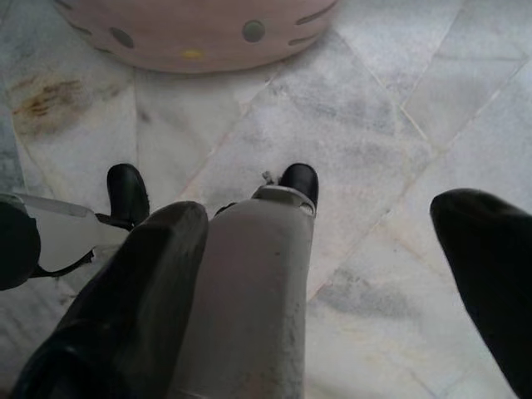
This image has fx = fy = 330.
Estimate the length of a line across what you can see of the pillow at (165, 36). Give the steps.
Real size: about 36.9 cm
Edges: (83, 36), (317, 36)
Size in the image = 317 - 83 = 234 px
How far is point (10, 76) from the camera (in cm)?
64.2
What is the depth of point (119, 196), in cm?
59.3
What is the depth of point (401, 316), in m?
0.63
